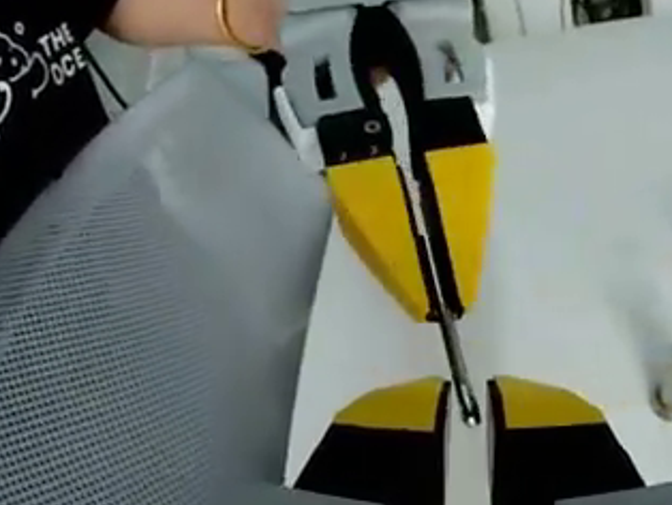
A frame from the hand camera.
Question: What is the distance between the camera and the point at 247,326?
Answer: The depth is 30.2 cm.

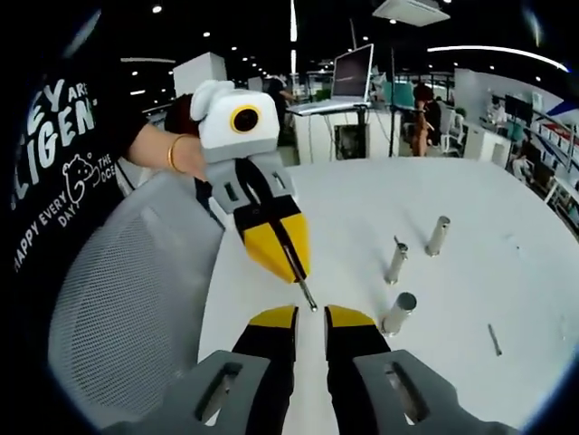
Question: What is the distance between the camera and the point at 187,251?
Answer: The depth is 27.1 cm.

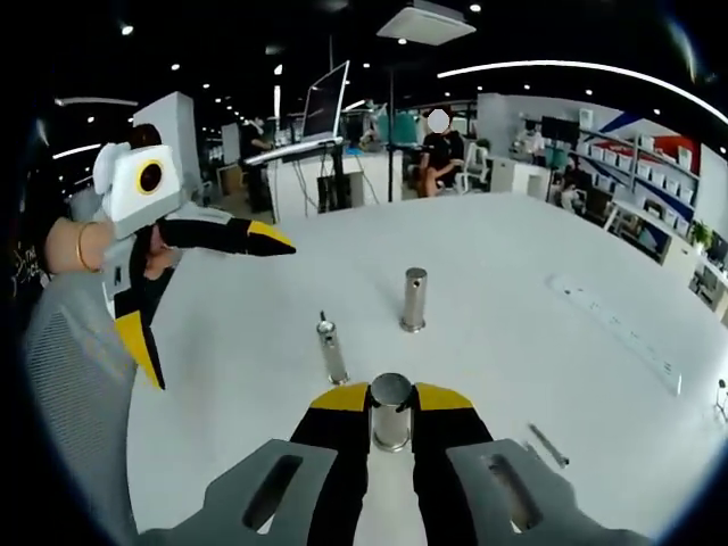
Question: What is the distance between the camera and the tabletop @ 489,319?
Answer: The depth is 24.6 cm.

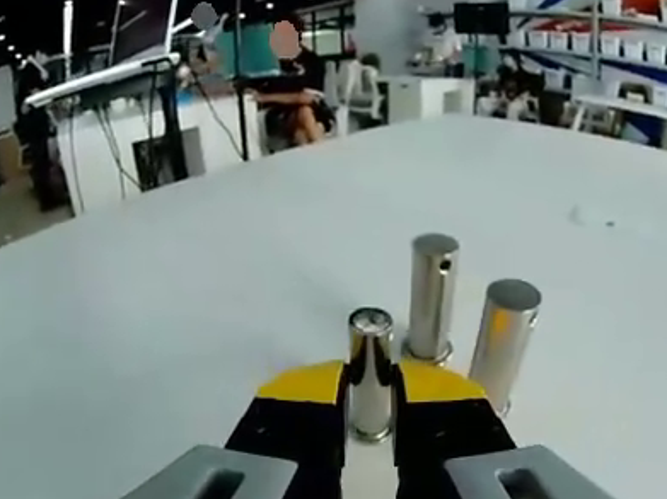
Question: What is the distance between the camera and the point at 121,380?
Answer: The depth is 15.7 cm.

